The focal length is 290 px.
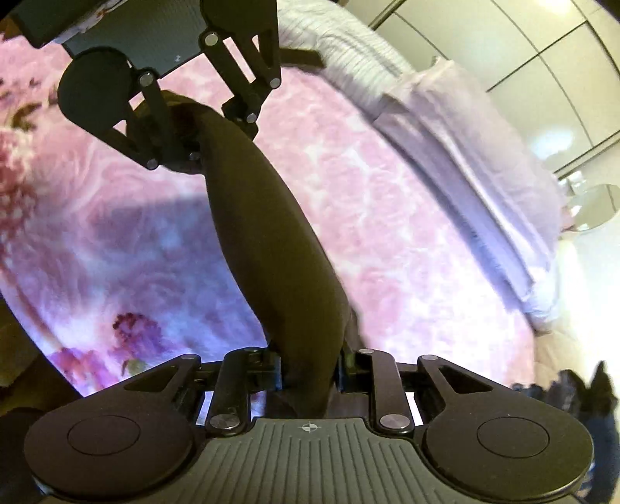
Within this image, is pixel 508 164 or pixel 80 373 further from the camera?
pixel 508 164

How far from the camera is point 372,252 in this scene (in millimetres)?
479

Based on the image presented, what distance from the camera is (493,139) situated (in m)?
0.65

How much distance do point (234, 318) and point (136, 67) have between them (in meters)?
0.25

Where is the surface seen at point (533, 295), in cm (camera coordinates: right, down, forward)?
(81.5, 8.3, 85.2)

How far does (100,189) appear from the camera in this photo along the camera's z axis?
10.06 inches

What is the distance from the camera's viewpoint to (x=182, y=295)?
27.5 centimetres

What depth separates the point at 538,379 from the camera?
30.45 inches

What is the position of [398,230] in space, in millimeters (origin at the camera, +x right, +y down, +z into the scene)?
(168, -84, 558)

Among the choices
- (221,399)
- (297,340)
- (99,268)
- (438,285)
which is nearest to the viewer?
(221,399)

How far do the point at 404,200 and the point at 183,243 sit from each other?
49.9cm

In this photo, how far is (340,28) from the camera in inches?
28.23

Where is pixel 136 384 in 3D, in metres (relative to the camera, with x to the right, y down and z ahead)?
(-0.051, 0.031, 0.067)

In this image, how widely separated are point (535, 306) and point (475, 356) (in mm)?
591

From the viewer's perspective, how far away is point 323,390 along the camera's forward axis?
0.10m

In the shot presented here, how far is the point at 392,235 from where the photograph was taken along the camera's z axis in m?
0.54

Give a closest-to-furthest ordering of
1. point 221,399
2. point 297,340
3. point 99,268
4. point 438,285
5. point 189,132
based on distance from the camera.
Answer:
point 221,399 < point 297,340 < point 189,132 < point 99,268 < point 438,285

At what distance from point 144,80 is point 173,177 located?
0.23 meters

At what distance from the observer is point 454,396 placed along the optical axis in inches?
2.58

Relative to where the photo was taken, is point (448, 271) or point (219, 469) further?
point (448, 271)

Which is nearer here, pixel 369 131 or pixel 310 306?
pixel 310 306

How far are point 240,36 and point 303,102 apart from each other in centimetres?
50.4

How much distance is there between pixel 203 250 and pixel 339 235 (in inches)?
8.63
